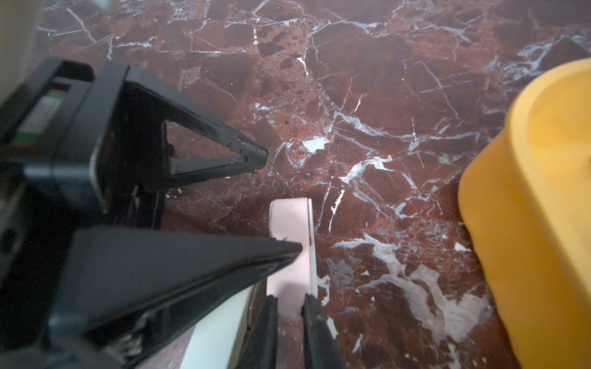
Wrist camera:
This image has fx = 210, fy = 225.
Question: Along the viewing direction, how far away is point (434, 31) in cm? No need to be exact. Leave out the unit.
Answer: 21

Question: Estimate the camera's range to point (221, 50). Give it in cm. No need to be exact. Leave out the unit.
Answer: 24

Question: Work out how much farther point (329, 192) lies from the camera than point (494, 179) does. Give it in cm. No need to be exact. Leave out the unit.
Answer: 6

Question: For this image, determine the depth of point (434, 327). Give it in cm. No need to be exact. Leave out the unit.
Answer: 12

